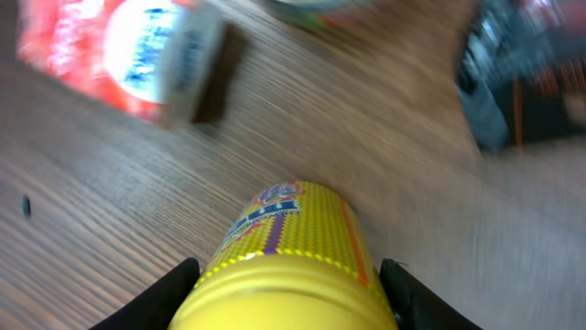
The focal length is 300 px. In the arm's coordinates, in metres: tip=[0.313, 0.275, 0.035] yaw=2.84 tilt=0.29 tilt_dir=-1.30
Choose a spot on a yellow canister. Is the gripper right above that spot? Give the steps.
Yellow canister: pixel (289, 278)
Where the gripper would land: (306, 219)
Error right in the picture ≈ 0.005 m, ignoring height (the point only appears left of the landing spot because of the viewpoint)
Error up in the picture ≈ 0.017 m, ignoring height (the point only appears below the landing spot because of the viewpoint)
Picture right, in the arm's axes = (cos(yaw), sin(yaw)) = (cos(2.84), sin(2.84)) = (-0.955, 0.297)
Picture up, in the arm's axes = (-sin(yaw), cos(yaw)) = (-0.297, -0.955)
Move = error right * picture right + error up * picture up = 0.005 * (-0.955, 0.297) + 0.017 * (-0.297, -0.955) = (-0.010, -0.015) m
New position = tip + move = (0.313, 0.275) + (-0.010, -0.015) = (0.303, 0.260) m
Distance to move = sqrt((-0.010)^2 + (-0.015)^2) = 0.018 m
Lined up (within 0.02 m)? 0.018 < 0.02, so yes
